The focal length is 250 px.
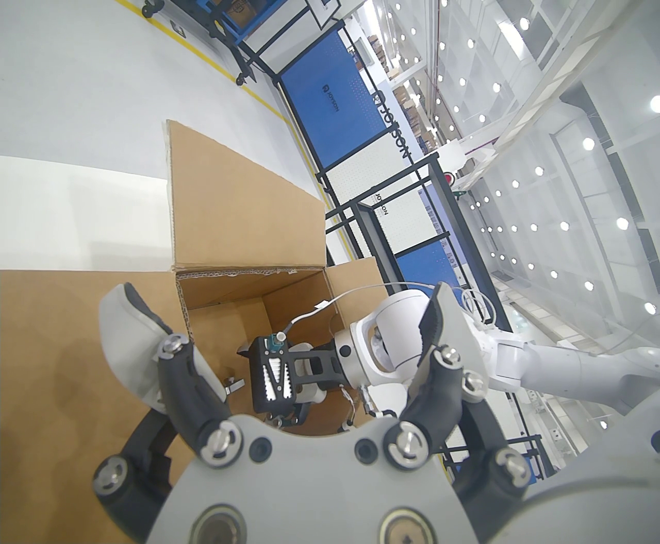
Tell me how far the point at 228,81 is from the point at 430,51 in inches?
161.40

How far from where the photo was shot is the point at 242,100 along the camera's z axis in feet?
7.416

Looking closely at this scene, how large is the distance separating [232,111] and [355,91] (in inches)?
70.87

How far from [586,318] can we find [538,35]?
470.6 centimetres

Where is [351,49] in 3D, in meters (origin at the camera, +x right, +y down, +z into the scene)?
(0.456, -2.863, 2.964)

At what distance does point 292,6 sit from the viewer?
248.9cm

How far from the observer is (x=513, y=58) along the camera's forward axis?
326.5cm

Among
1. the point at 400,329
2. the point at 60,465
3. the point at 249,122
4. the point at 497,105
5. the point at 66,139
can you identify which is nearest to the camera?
the point at 60,465

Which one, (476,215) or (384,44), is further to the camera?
(476,215)

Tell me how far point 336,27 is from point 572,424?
7.106m

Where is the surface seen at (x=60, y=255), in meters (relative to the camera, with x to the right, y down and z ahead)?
(-0.278, -0.023, 0.252)

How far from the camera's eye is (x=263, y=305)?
20.36 inches

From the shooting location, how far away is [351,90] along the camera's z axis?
3.033 meters

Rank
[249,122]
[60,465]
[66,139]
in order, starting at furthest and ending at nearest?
1. [249,122]
2. [66,139]
3. [60,465]

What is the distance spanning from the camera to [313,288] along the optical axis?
0.469 metres

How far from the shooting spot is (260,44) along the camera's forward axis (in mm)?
2806

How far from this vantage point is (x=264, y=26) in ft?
8.646

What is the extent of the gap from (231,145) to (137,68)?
687 millimetres

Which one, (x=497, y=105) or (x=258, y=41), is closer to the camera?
(x=258, y=41)

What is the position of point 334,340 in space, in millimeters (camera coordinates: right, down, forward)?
(24, 80, 306)

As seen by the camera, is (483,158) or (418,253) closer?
(418,253)

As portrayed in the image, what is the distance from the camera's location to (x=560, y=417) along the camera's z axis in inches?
153.38

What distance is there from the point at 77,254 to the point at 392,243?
10.295 ft
